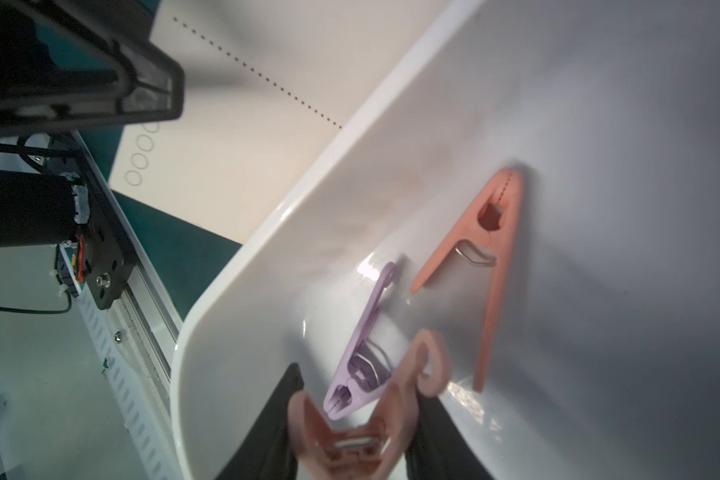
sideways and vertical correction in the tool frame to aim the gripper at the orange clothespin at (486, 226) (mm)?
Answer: 53 millimeters to the right, then 42 millimeters up
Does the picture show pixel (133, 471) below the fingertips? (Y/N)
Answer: Y
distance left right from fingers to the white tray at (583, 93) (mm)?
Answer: 83 millimeters to the right
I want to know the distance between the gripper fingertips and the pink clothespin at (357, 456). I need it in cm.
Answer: About 2.0 centimeters
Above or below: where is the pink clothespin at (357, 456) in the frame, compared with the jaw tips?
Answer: Below
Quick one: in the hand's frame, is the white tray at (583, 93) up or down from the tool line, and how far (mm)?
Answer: 84 millimeters up
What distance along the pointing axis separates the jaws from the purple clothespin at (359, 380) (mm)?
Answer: About 25 millimeters
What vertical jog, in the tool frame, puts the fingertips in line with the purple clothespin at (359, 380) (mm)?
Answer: 35 millimeters down
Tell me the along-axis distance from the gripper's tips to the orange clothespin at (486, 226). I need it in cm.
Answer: About 3.1 centimeters
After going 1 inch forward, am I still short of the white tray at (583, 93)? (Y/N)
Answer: Y
